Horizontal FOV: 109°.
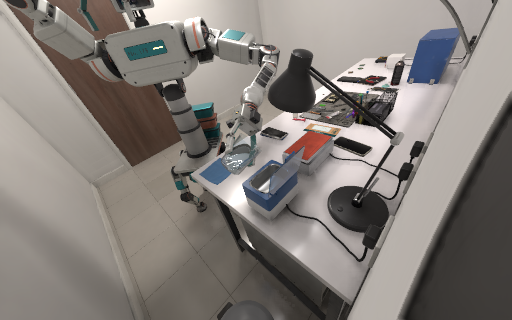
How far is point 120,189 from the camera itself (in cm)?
215.4

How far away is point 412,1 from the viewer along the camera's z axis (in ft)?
6.11

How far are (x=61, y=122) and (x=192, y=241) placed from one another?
185.1cm

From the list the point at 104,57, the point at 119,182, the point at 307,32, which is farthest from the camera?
the point at 307,32

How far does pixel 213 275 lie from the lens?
1227 millimetres

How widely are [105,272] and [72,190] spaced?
2.907 ft

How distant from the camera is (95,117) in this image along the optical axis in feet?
6.73

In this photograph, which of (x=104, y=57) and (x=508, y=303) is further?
(x=104, y=57)

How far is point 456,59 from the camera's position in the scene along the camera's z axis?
4.648 ft

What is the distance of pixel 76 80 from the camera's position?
6.087 ft

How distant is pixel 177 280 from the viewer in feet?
4.08

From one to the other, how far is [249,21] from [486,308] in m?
3.70

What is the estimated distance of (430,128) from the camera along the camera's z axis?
2.713ft

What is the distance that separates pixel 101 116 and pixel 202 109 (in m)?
1.52

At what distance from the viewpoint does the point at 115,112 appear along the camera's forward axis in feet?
7.09

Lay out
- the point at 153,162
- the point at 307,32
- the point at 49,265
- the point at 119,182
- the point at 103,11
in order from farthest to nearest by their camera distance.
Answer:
the point at 307,32, the point at 153,162, the point at 119,182, the point at 103,11, the point at 49,265

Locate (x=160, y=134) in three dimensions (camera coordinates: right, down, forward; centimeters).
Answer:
(-134.8, -36.0, 260.0)

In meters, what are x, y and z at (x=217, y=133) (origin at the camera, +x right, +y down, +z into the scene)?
(-0.319, -0.219, 1.525)

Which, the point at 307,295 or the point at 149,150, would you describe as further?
the point at 149,150

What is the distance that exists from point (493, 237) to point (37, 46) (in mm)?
2949

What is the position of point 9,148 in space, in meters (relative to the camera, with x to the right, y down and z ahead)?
(-1.486, -0.069, 1.110)

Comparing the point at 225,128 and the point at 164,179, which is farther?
the point at 225,128

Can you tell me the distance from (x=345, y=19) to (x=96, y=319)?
11.158ft
